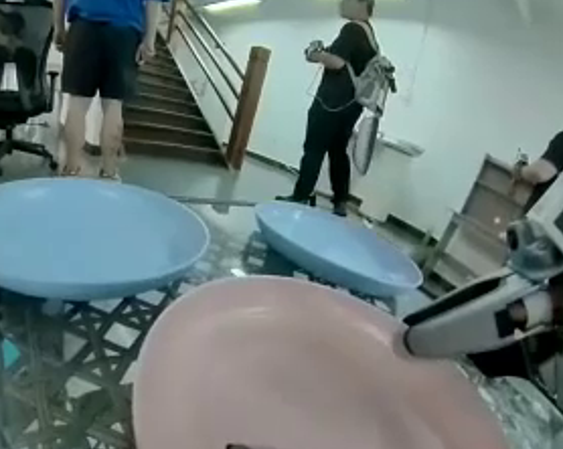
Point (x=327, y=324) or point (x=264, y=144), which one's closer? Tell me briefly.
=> Should be point (x=327, y=324).
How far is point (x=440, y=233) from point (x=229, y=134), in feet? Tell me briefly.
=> Straight line: 7.2 ft.
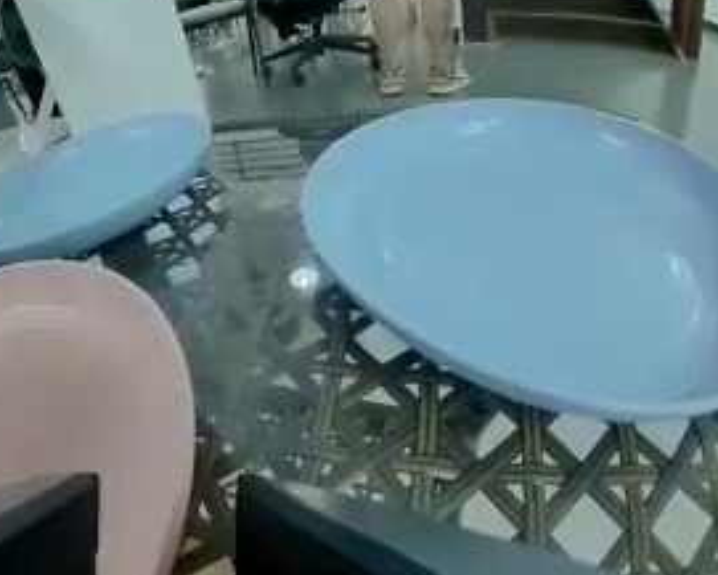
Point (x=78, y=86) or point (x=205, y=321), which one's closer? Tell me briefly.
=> Should be point (x=205, y=321).
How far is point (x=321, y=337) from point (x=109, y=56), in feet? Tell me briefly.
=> Straight line: 2.4 ft.
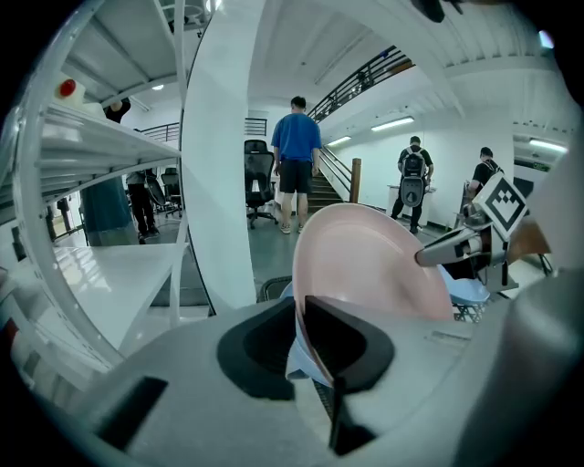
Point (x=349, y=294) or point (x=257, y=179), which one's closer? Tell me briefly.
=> Should be point (x=349, y=294).
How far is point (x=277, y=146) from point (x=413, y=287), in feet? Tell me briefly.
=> Straight line: 5.4 ft.
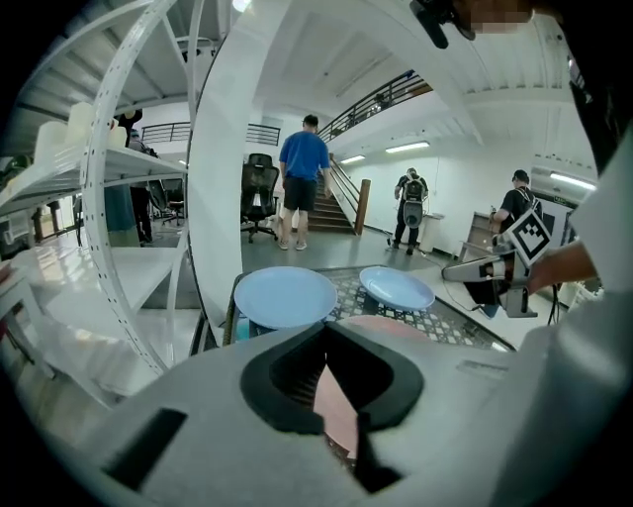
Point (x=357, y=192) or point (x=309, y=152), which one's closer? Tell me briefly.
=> Should be point (x=309, y=152).
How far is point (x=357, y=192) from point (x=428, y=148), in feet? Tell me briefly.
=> Straight line: 6.2 ft.
